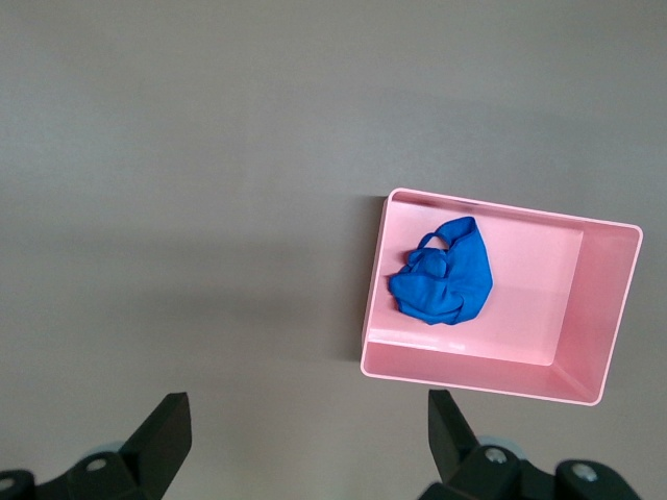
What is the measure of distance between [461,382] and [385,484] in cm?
25.2

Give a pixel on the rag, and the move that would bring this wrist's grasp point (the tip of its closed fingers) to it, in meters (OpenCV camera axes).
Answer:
[447,277], offset (0.167, -0.023, 0.400)

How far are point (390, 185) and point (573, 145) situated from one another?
271mm

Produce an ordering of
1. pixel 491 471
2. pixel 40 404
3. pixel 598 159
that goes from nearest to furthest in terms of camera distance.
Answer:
pixel 491 471 < pixel 598 159 < pixel 40 404

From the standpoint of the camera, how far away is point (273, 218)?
0.585 metres

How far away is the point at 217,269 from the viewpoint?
0.594 metres

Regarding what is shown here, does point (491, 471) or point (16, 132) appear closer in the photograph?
point (491, 471)

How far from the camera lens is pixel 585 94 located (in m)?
0.566

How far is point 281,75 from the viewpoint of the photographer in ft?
1.827

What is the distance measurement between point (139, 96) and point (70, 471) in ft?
1.868

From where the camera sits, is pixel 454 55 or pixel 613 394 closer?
pixel 454 55

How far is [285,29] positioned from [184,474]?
0.691 m

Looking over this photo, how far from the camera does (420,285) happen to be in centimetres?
56.7

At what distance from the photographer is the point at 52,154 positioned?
0.567m

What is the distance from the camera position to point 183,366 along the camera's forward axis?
616mm

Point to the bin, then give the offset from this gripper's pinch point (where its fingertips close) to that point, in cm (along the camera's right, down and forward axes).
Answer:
(584, 311), offset (36.7, 2.7, 41.0)

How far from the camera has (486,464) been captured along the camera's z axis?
0.331ft

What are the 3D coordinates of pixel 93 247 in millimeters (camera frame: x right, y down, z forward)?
(-356, -6, 587)

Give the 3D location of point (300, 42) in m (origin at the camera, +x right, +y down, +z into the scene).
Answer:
(-0.048, -0.288, 0.551)
